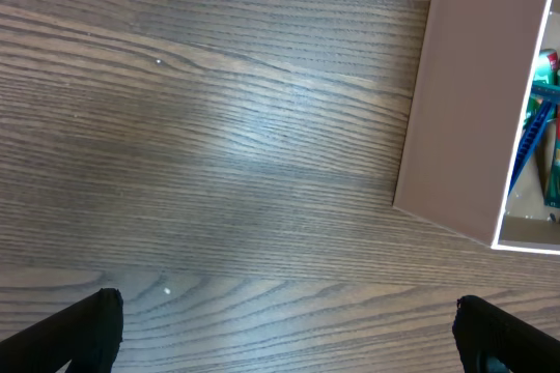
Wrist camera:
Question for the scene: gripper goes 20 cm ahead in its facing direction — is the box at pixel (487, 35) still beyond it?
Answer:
no
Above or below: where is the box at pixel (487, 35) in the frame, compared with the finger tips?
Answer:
The box at pixel (487, 35) appears above the finger tips in the frame.
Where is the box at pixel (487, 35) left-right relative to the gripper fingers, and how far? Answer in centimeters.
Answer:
My estimate is 11.7 cm to the right.
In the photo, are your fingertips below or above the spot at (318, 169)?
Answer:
In the photo, the fingertips are below the spot at (318, 169).
